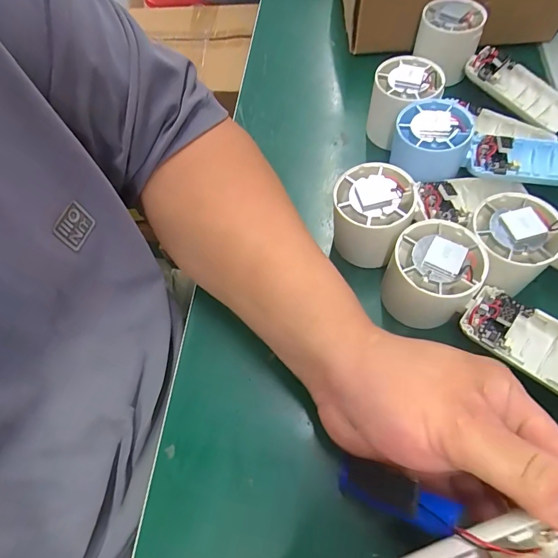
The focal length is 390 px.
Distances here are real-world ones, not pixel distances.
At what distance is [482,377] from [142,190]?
224 mm

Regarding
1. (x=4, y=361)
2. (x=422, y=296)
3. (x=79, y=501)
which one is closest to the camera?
(x=4, y=361)

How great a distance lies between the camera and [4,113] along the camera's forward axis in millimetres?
163

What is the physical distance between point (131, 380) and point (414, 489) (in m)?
0.174

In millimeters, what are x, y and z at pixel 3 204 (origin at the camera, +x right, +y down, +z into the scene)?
(-120, -32, 169)

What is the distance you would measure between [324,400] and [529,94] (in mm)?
333

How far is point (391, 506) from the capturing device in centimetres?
18.8

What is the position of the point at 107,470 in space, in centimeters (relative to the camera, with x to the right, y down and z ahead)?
(-9.9, 11.1, 22.5)

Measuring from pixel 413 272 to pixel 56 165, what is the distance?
0.657 ft

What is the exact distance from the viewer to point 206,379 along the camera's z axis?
26.2 cm

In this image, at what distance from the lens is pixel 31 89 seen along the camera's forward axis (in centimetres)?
17.2

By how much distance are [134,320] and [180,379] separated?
1.99 inches

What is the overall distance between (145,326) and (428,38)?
352 mm

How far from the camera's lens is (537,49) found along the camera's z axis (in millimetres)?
402

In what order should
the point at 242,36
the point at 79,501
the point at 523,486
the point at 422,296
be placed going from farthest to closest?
the point at 242,36, the point at 422,296, the point at 79,501, the point at 523,486

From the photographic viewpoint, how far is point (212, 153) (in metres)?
0.252

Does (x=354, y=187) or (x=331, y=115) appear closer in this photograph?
(x=354, y=187)

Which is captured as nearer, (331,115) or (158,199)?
(158,199)

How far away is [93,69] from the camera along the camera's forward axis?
19.8 cm

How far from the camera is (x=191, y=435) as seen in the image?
9.65 inches

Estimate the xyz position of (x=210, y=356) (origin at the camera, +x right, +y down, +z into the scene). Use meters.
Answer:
(-0.047, 0.053, 0.267)

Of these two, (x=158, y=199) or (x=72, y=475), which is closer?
(x=72, y=475)

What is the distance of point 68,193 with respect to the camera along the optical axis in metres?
0.201
